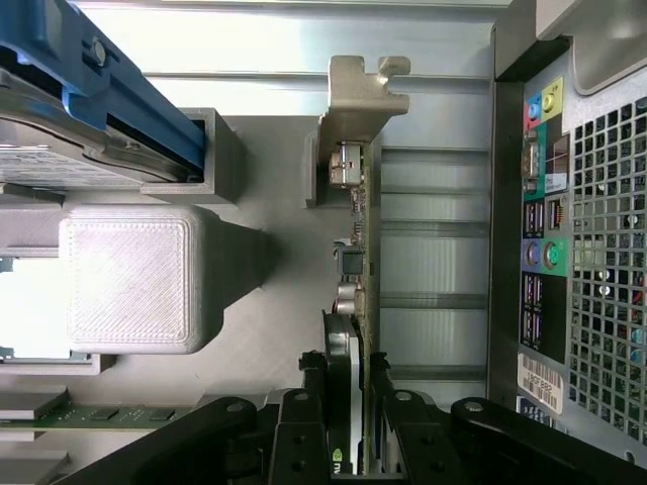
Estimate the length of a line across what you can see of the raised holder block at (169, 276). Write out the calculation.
Actual size ≈ 2.8 cm
Endpoints: (169, 205), (169, 354)
Size in pixels = 354 − 205 = 149 px
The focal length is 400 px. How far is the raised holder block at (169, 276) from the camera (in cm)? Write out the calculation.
Depth = focal length × actual size ÷ size in pixels = 400 × 2.8 ÷ 149 = 7.5 cm
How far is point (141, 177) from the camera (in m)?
0.158
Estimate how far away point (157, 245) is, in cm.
7.3
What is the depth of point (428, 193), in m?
0.220
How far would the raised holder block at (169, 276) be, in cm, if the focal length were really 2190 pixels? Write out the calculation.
Depth = focal length × actual size ÷ size in pixels = 2190 × 2.8 ÷ 149 = 41.2 cm
